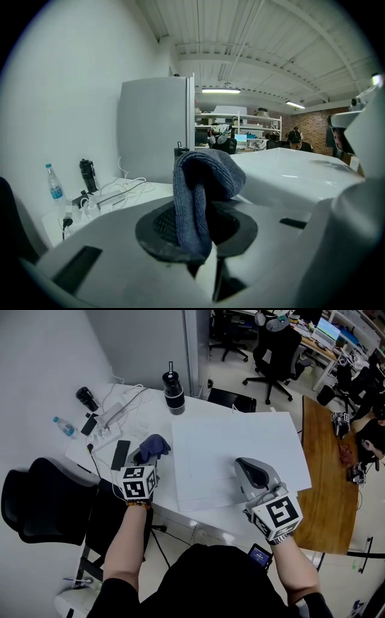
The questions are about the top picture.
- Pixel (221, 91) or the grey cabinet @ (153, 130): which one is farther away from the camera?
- Pixel (221, 91)
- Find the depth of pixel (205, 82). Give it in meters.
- 2.622 meters
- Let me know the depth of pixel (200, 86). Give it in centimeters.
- 291.4 centimeters
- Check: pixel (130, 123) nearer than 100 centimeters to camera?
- Yes
